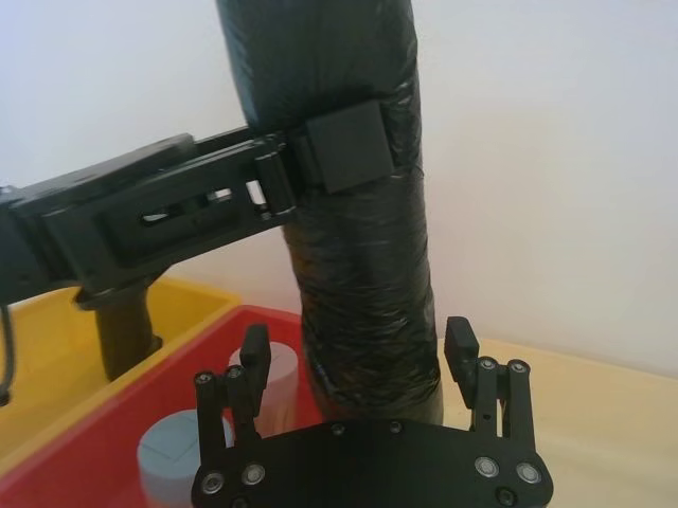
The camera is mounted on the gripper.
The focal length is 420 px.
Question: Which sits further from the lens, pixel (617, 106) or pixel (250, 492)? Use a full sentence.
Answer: Looking at pixel (250, 492) and pixel (617, 106), the one further back is pixel (617, 106).

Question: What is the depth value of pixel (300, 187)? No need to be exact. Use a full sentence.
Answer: Relative to the camera, pixel (300, 187) sits at a depth of 11 centimeters.

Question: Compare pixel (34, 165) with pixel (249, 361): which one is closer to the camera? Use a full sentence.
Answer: Checking pixel (34, 165) against pixel (249, 361), the one with less depth is pixel (249, 361).

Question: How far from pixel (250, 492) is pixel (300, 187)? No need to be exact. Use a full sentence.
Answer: The vector from pixel (300, 187) to pixel (250, 492) has a length of 8 centimeters.

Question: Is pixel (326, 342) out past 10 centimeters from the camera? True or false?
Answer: true

